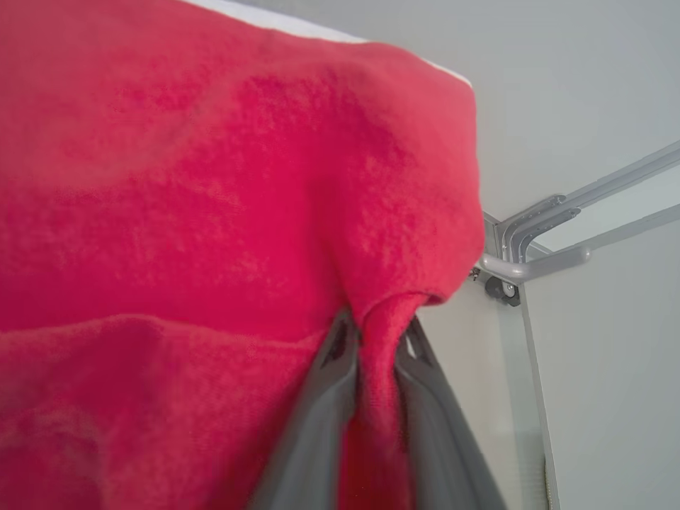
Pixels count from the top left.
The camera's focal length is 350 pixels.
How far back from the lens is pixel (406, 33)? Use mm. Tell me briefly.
Somewhere near 524 mm.

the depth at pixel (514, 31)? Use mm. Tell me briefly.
Pixel (514, 31) sits about 499 mm away.

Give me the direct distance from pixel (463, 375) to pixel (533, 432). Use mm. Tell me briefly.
256 mm

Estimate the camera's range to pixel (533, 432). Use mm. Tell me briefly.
Its depth is about 762 mm.

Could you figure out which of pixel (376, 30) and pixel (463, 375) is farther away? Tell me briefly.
Pixel (463, 375), by depth.

